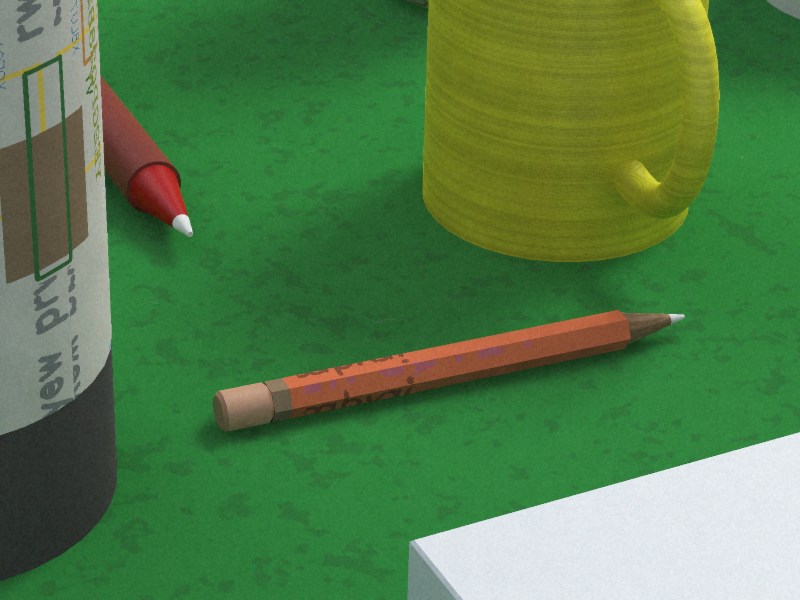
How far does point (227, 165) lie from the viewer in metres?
0.736

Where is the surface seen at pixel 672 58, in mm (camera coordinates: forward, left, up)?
(670, -75, 67)

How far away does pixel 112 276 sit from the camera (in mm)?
678

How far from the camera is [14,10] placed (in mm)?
493

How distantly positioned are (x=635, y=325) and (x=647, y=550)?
12.9 cm

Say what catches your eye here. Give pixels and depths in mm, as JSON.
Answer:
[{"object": "mug", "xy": [567, 122], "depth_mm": 668}]

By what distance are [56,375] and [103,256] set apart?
30 mm

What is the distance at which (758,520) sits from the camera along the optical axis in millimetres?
538

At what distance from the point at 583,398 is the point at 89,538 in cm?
13.7

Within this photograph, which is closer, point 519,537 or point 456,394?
point 519,537

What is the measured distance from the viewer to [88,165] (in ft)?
1.751

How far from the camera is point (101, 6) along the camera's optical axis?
832 mm

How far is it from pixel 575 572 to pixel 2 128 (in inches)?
6.05

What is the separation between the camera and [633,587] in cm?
51.6

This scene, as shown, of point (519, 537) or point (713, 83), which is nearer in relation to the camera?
point (519, 537)

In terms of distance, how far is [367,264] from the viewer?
2.254 feet

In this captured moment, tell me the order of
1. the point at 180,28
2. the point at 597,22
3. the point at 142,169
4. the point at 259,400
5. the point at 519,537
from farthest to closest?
the point at 180,28, the point at 142,169, the point at 597,22, the point at 259,400, the point at 519,537

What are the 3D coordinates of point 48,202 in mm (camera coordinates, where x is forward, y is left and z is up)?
(522, 76, 21)
